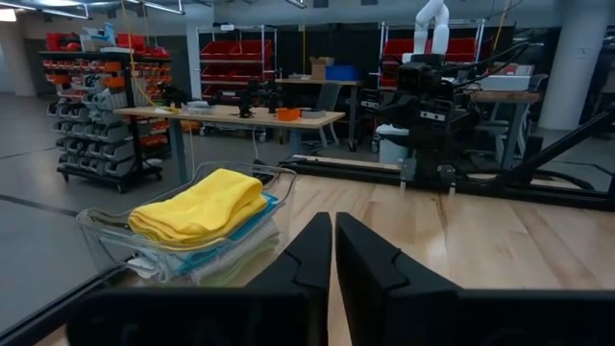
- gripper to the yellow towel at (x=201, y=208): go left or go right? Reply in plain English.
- Relative to the end effector, the yellow towel at (x=201, y=208) falls on the left.
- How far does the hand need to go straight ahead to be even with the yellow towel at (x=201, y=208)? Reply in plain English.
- To be level with the yellow towel at (x=201, y=208), the gripper must still advance 26.5 cm.
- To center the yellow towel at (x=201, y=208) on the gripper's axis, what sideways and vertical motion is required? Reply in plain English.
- The in-plane displacement from the gripper axis to the yellow towel at (x=201, y=208) amounts to 15.1 cm to the left and 11.9 cm down.
